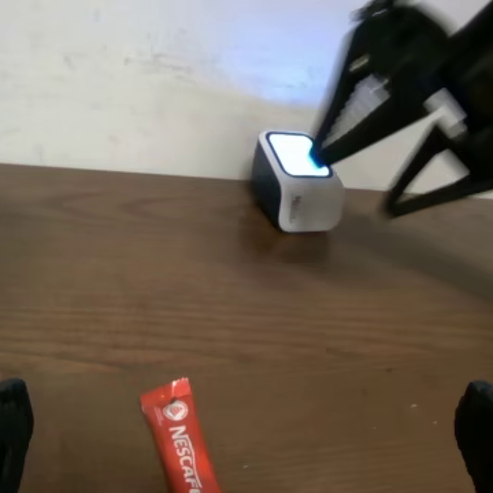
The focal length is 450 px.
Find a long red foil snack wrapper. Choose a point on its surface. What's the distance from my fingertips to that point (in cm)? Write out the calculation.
Where the fingertips would meet: pixel (237, 404), depth ≈ 9.5 cm
Long red foil snack wrapper: pixel (166, 403), depth ≈ 28.6 cm
Forward = object depth − fingertip depth = 28.6 − 9.5 = 19.1 cm
Right of the fingertips ≈ -4.8 cm
Down from the fingertips ≈ 6.7 cm
Distance = √(forward² + right² + down²) = √(19.1² + (-4.8)² + 6.7²) = 20.8 cm
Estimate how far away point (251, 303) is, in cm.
41.0
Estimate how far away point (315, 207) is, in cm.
52.4
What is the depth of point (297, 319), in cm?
40.1
